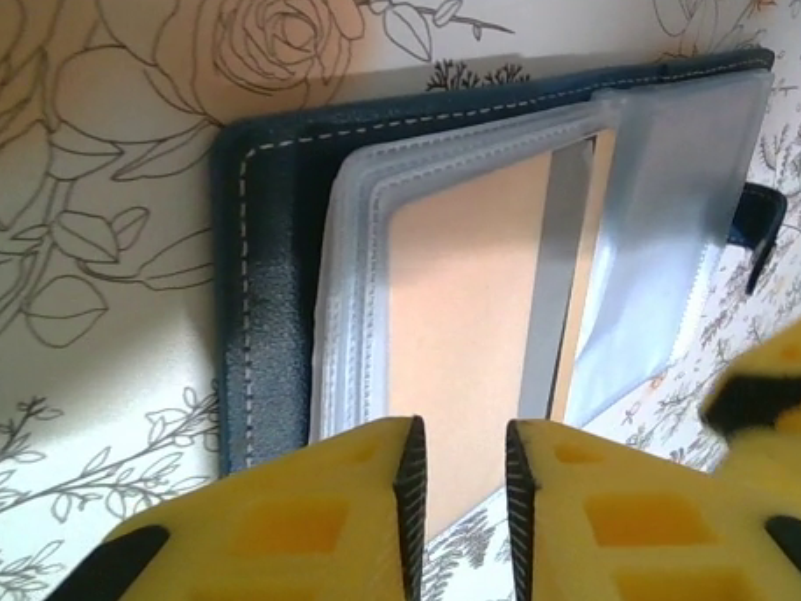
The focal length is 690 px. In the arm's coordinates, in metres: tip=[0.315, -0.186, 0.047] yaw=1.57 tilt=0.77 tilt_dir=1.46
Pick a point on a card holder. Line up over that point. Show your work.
Card holder: at (276, 163)
Spot straight below the gripper: (360, 360)
Error right in the picture ~ -0.007 m
Error up in the picture ~ 0.037 m
Picture right, in the arm's axes = (cos(yaw), sin(yaw)) = (cos(1.57), sin(1.57)) = (0.001, 1.000)
Picture up, in the arm's axes = (-sin(yaw), cos(yaw)) = (-1.000, 0.001)
Move = error right * picture right + error up * picture up = -0.007 * (0.001, 1.000) + 0.037 * (-1.000, 0.001) = (-0.037, -0.007) m
Target = tip + move = (0.315, -0.186) + (-0.037, -0.007) = (0.278, -0.193) m
Length of the move = sqrt((-0.037)**2 + (-0.007)**2) = 0.038 m
Lined up before the move (within 0.02 m)? 0.038 >= 0.02, so no
